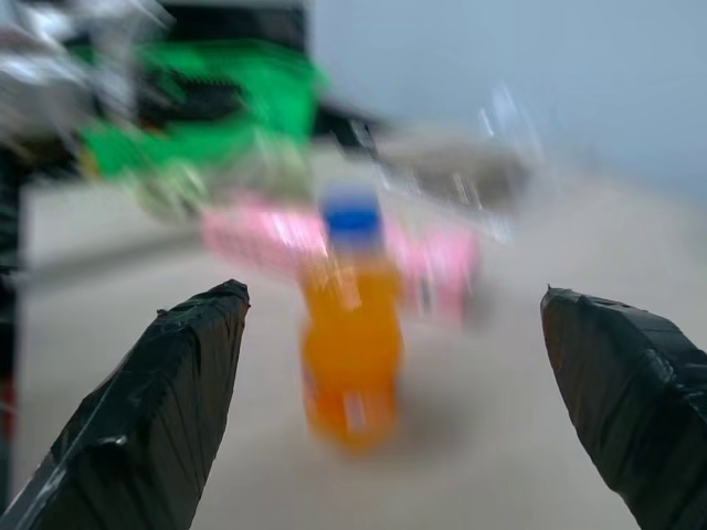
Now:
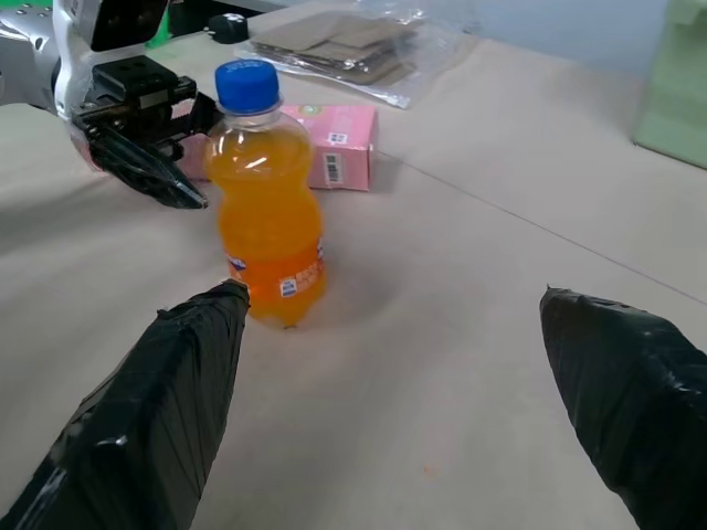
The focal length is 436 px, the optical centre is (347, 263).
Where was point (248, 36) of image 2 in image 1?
[375, 160]
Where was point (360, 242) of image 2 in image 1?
[442, 376]
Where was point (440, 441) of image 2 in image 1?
out of view
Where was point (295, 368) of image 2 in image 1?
[346, 504]
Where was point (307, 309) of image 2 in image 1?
[372, 439]
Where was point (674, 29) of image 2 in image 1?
out of view
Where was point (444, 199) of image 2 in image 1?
[541, 345]
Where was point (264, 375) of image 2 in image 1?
[312, 504]
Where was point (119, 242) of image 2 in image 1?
hidden
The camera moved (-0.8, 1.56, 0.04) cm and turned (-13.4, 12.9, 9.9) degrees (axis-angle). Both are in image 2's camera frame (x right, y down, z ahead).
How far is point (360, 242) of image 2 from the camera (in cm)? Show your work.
Match in image 1: (442, 376)
Lens distortion: small
Without the rotation = (442, 376) rotated by (13.4, -12.9, -9.9) degrees = (350, 262)
Disparity in y = 262 - 242 = 20 px
Pixels from centre = 262 - 263 = -1 px
Depth = (focal length × move down - pixels from centre × move ahead) / disparity = (436 × 1.56 - (-1) × 0.04) / 20 = (680.16 - (-0.04)) / 20 = 680.2 / 20 = 34.0 cm
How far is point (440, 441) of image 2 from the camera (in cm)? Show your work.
Match in image 1: out of view, so can't triangulate
Depth ≈ 22.6 cm
